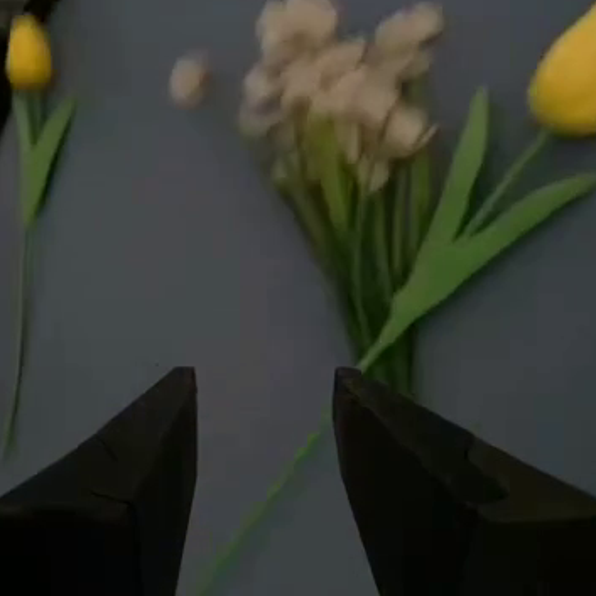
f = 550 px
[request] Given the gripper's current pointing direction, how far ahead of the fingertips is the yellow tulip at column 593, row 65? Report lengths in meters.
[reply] 0.115 meters
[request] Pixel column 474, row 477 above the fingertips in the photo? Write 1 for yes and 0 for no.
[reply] 0
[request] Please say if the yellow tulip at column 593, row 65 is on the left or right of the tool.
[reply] right
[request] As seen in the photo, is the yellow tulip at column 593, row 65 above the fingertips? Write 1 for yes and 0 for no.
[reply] 1
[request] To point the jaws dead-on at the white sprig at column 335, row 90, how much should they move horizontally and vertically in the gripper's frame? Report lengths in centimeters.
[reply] right 4.0 centimeters; up 5.5 centimeters
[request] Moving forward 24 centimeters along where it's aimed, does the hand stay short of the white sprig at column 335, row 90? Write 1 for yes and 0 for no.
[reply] 0
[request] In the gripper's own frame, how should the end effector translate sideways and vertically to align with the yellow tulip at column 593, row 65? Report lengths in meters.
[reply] right 0.123 meters; up 0.064 meters
